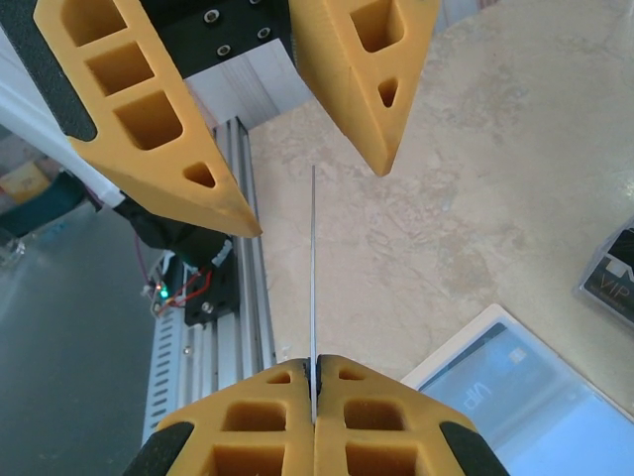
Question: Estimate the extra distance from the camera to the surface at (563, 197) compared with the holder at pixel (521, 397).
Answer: The surface at (563, 197) sits 8.5 cm further back.

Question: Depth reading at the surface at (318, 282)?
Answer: About 41.6 cm from the camera.

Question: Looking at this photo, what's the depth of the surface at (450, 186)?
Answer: I'd estimate 41.8 cm.

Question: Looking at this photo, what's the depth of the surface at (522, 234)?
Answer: 35.1 cm or so.

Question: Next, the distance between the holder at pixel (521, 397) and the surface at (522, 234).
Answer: 14.6 cm or so.

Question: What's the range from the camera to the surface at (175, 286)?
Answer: That's 49.5 cm.

